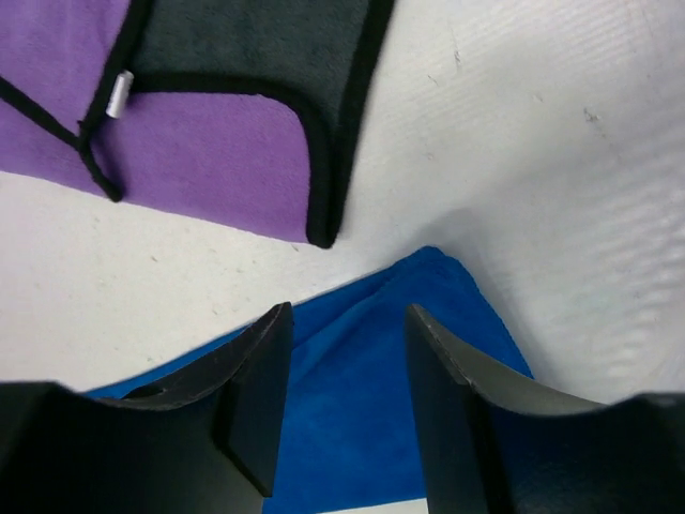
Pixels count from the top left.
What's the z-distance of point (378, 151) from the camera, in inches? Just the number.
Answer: 7.9
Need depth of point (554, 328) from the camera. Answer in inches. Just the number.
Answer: 8.0
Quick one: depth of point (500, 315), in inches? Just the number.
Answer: 8.3
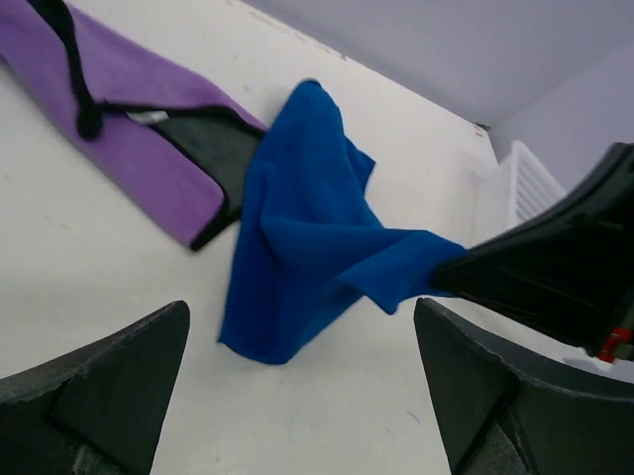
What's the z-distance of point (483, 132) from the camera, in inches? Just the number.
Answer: 35.3
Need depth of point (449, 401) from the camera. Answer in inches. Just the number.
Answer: 4.4
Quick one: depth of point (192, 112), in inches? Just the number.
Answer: 16.0
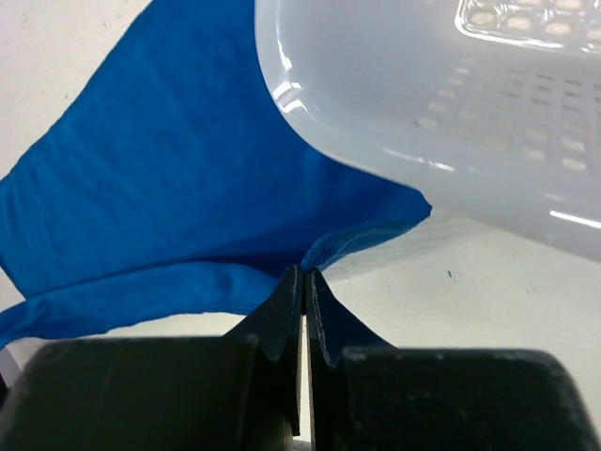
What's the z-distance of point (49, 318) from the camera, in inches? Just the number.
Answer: 17.9
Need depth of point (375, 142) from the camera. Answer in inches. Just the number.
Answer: 4.2
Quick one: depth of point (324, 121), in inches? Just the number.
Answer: 4.3
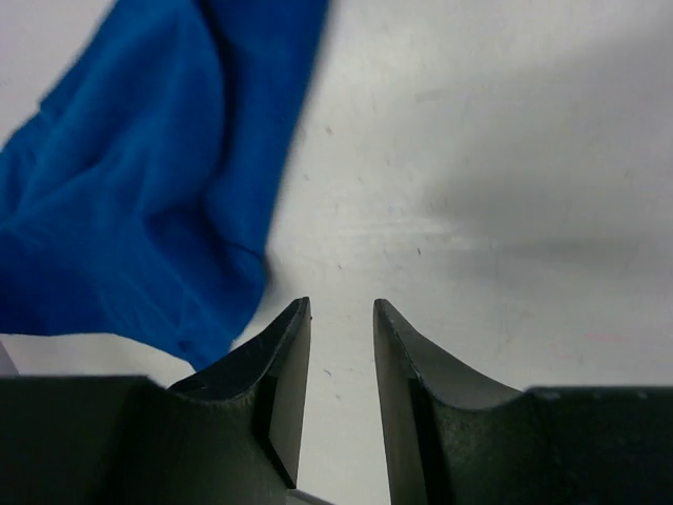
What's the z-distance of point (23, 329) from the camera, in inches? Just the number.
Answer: 14.2
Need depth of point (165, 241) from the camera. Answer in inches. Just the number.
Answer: 8.6
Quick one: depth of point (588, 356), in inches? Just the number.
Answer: 6.5
